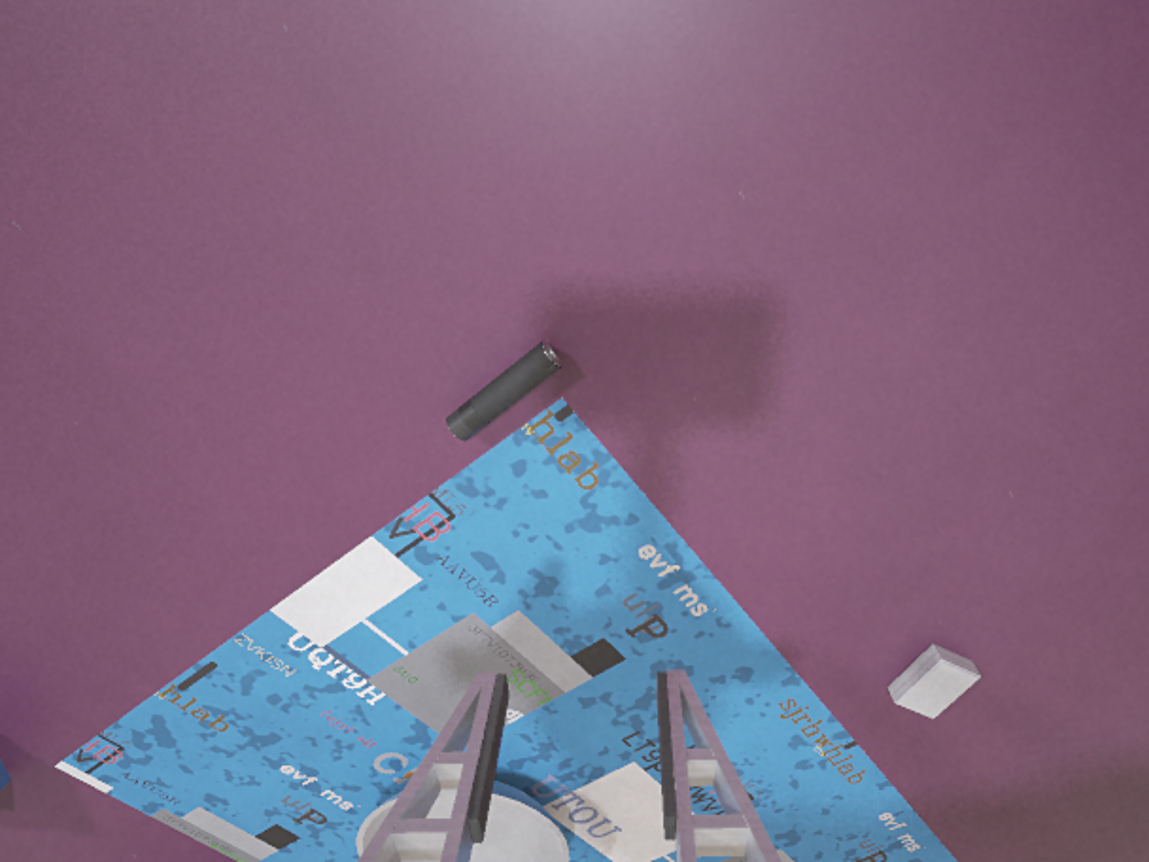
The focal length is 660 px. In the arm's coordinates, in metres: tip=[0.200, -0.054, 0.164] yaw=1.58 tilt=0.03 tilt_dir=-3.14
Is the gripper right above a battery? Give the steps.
Battery: pixel (503, 392)
Going straight down, the gripper lands at: (597, 456)
Error right in the picture ≈ -0.030 m
Error up in the picture ≈ 0.029 m
Picture right, in the arm's axes = (cos(yaw), sin(yaw)) = (cos(1.58), sin(1.58)) = (-0.009, 1.000)
Picture up, in the arm's axes = (-sin(yaw), cos(yaw)) = (-1.000, -0.009)
Move = error right × picture right + error up × picture up = -0.030 × (-0.009, 1.000) + 0.029 × (-1.000, -0.009) = (-0.029, -0.030) m
Target = tip + move = (0.200, -0.054) + (-0.029, -0.030) = (0.171, -0.084) m
Length of the move = √((-0.029)² + (-0.030)²) = 0.042 m
Lined up (within 0.02 m)? 0.042 ≥ 0.02, so no
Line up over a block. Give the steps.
Block: pixel (934, 681)
Going straight down, the gripper lands at: (597, 456)
Error right in the picture ≈ 0.145 m
Error up in the picture ≈ -0.107 m
Picture right, in the arm's axes = (cos(yaw), sin(yaw)) = (cos(1.58), sin(1.58)) = (-0.009, 1.000)
Picture up, in the arm's axes = (-sin(yaw), cos(yaw)) = (-1.000, -0.009)
Move = error right × picture right + error up × picture up = 0.145 × (-0.009, 1.000) + (-0.107) × (-1.000, -0.009) = (0.106, 0.146) m
Target = tip + move = (0.200, -0.054) + (0.106, 0.146) = (0.306, 0.092) m
Length of the move = √(0.106² + 0.146²) = 0.180 m
Lined up to begin with (within 0.02 m)? 0.180 ≥ 0.02, so no
